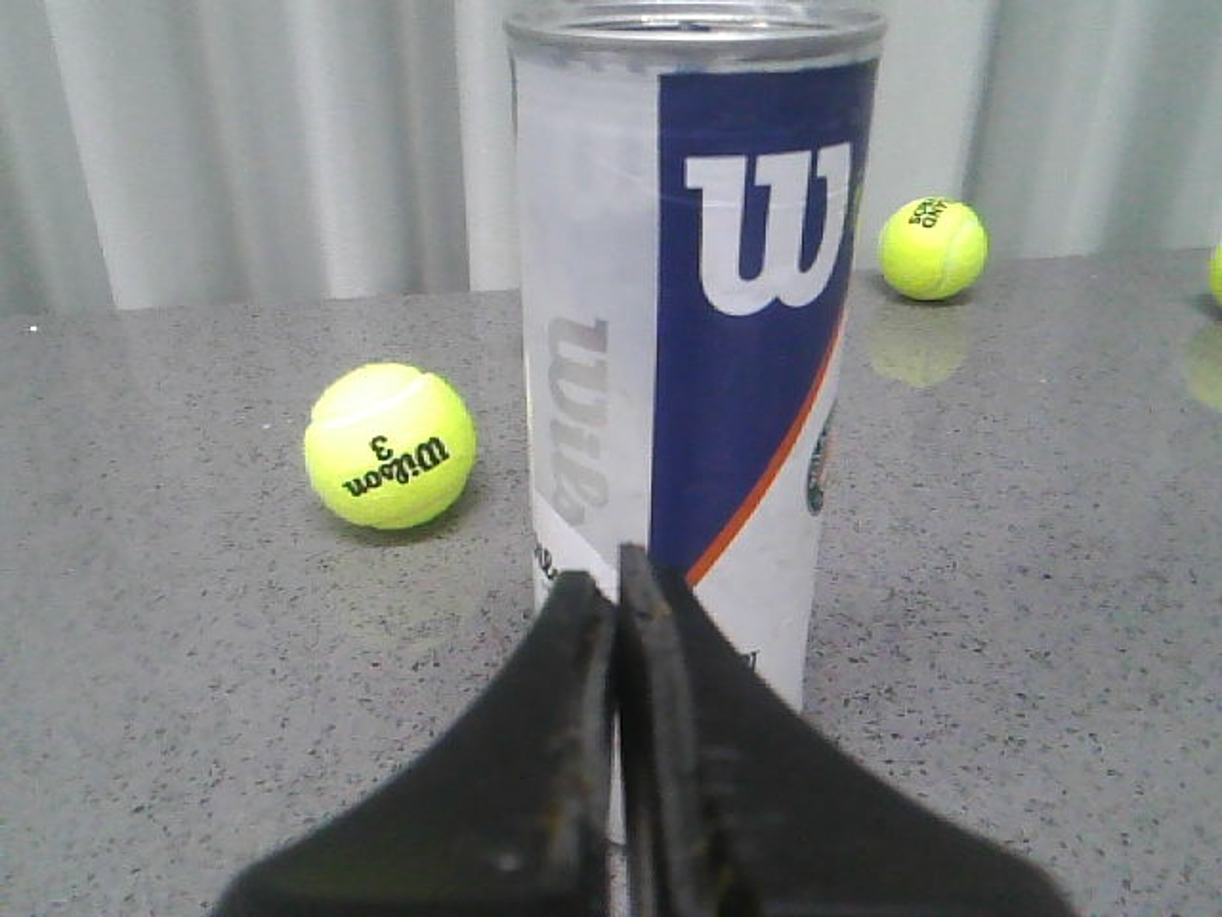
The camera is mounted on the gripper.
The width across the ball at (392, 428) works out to 0.066 m.
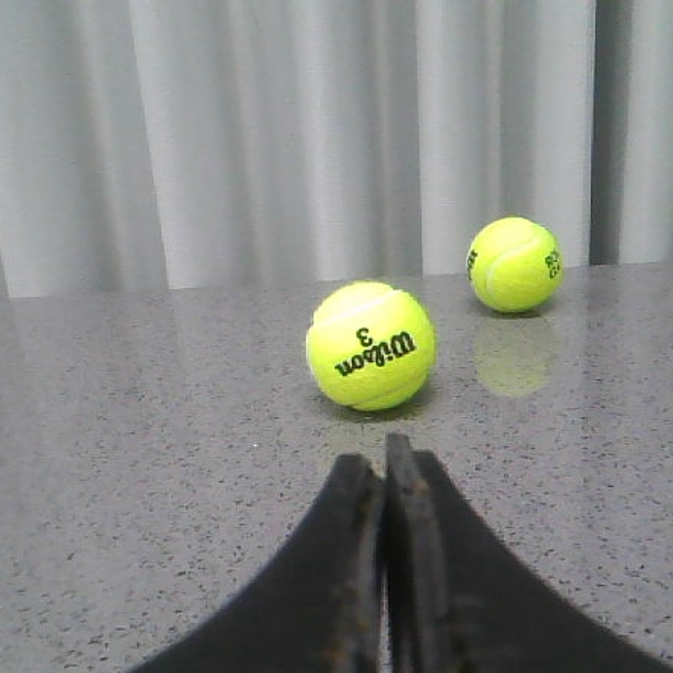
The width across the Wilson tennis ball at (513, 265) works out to 0.064 m.
